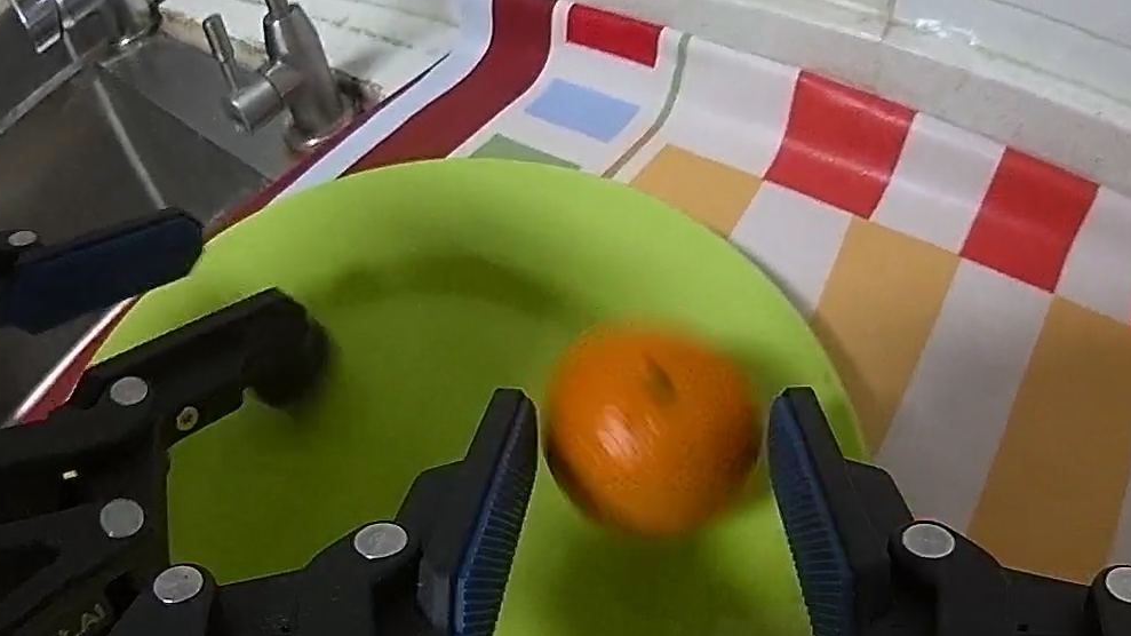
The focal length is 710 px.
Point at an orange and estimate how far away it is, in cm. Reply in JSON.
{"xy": [651, 430], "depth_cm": 10.1}
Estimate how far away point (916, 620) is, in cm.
6.4
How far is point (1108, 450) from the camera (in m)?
0.154
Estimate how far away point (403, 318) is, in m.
0.192
